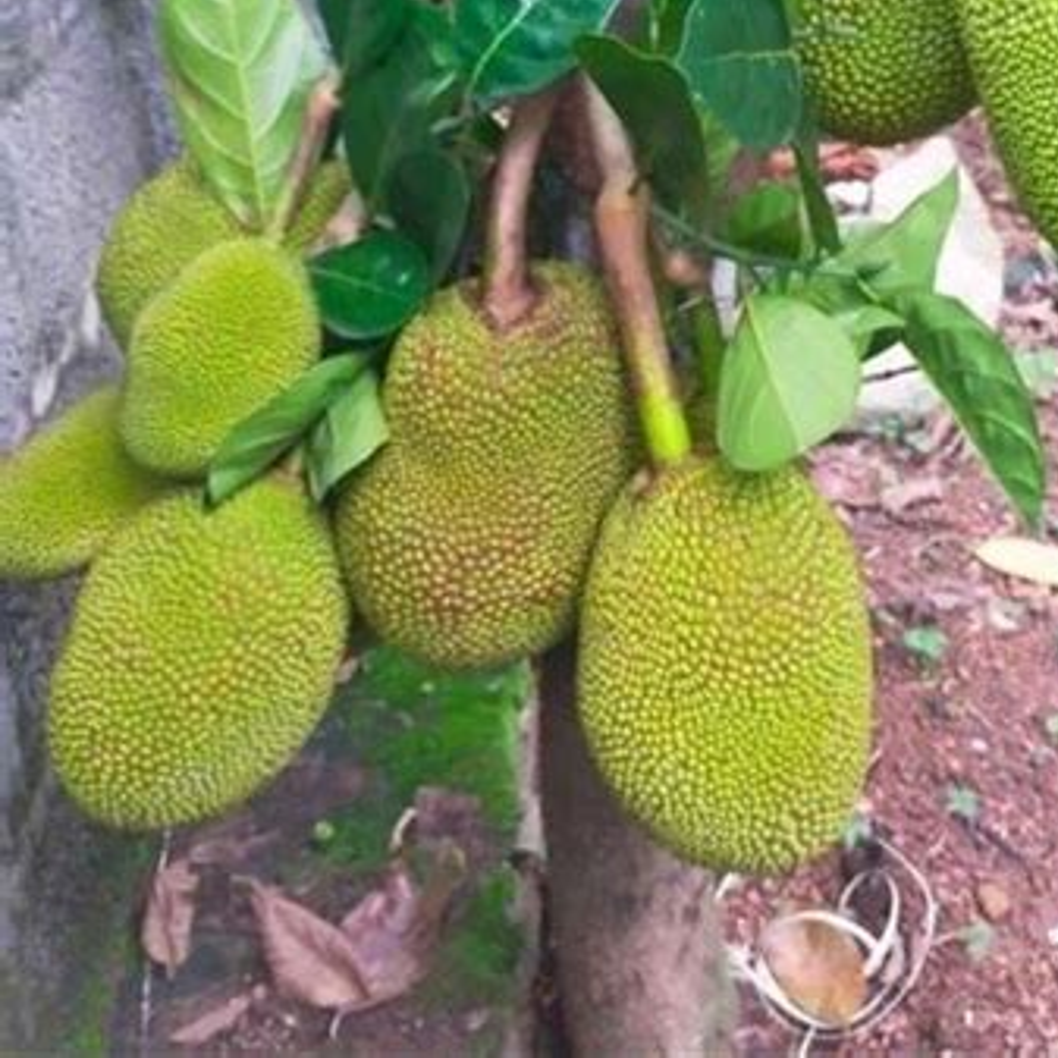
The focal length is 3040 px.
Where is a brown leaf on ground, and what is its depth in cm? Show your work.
Position in the image: (171, 915)
Edge pixels: (167, 974), (180, 858)
Size in the image = sqrt((180 - 167)^2 + (974 - 858)^2) = 117 px
True size ≈ 9.4 cm
Depth = focal length * true size / size in the image = 3040 * 9.4 / 117 = 244.2 cm
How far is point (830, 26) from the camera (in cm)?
160.9
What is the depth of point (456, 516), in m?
1.674
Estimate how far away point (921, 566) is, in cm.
354.1
